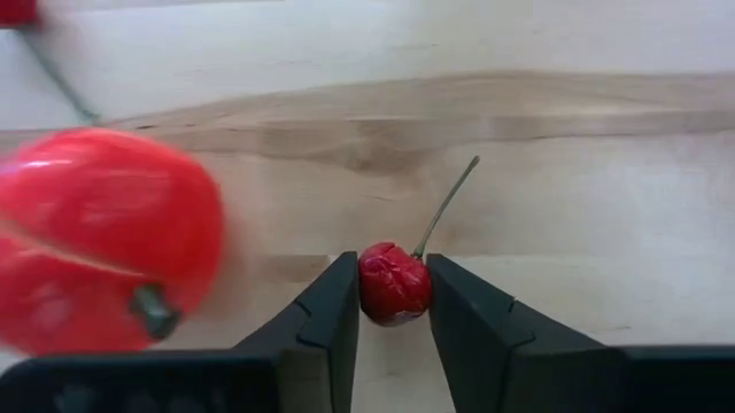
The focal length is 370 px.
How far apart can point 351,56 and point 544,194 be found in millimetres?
77

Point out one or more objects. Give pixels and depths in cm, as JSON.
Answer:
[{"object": "big red fruit", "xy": [103, 235], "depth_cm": 8.1}, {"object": "cherry", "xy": [394, 281], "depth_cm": 9.7}]

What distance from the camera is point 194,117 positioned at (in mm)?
129

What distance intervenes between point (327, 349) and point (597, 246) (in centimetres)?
9.6

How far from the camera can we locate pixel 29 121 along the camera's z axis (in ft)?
0.442

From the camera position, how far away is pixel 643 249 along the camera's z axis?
0.112 meters

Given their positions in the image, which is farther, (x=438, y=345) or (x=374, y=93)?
(x=374, y=93)

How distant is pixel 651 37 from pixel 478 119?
2.36 inches

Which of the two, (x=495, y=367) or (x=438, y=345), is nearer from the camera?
(x=495, y=367)

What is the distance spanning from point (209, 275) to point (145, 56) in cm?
8.6

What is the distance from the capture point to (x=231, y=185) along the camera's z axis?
12.6 cm

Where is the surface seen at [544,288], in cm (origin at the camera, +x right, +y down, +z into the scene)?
(5.5, 2.6, 11.4)

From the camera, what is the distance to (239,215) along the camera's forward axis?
0.124m

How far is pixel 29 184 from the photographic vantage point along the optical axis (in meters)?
0.079

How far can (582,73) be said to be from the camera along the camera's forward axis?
11.8 cm

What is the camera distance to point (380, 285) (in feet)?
0.323

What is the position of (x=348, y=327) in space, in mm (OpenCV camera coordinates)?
(-3, 25, 75)

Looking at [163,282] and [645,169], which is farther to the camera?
[645,169]
